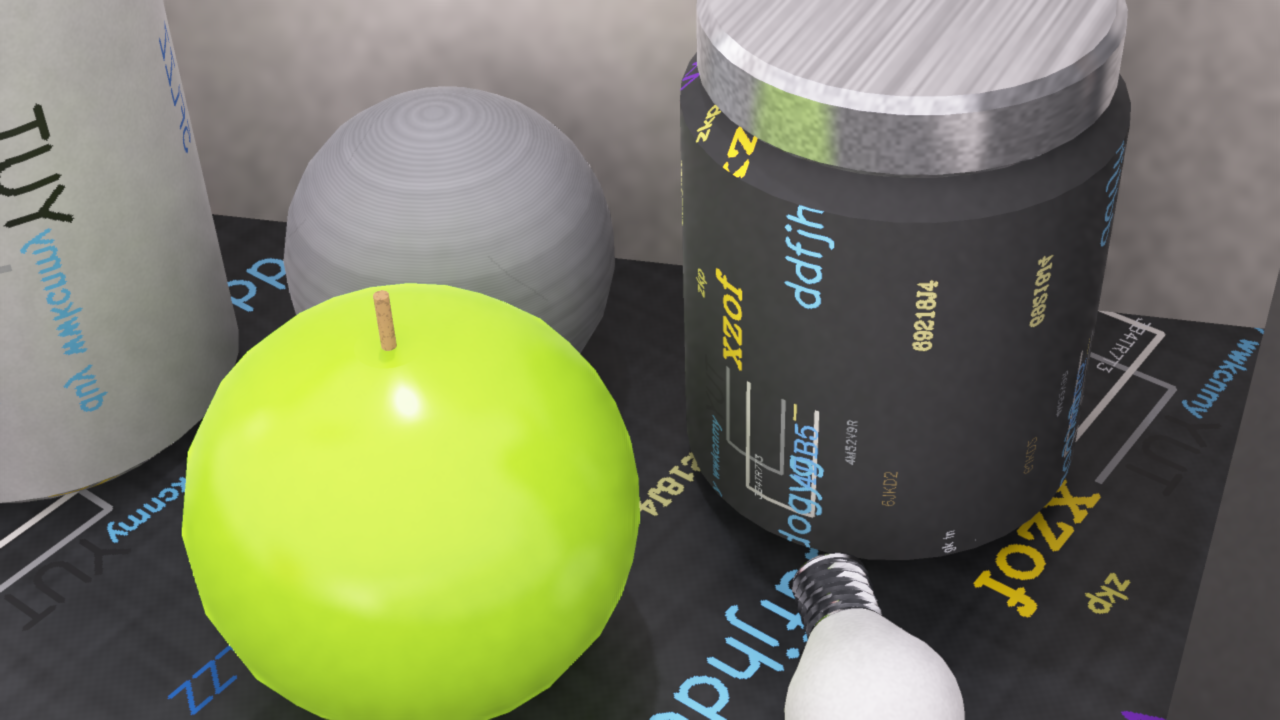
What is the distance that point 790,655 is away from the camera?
0.322 metres

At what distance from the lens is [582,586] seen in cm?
28.2

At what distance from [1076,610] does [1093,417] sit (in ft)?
0.178

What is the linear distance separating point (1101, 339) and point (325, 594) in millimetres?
193

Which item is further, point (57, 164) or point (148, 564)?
point (148, 564)

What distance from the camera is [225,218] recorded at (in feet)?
1.418

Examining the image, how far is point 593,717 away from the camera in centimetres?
31.3

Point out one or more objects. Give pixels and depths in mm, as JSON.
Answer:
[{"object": "jar", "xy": [895, 259], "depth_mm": 286}]

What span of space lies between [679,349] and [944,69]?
0.410 feet

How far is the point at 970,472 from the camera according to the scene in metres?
0.319

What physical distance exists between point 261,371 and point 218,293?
8.8 centimetres

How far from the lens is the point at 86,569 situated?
1.129ft

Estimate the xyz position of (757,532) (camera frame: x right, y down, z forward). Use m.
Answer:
(0.023, 0.033, 0.346)

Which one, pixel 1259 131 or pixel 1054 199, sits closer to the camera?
pixel 1054 199

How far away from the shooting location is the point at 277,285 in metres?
0.411

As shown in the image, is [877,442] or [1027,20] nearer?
[1027,20]

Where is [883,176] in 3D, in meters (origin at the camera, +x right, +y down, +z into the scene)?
(0.039, -0.029, 0.283)

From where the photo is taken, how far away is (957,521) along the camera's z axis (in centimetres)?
32.6
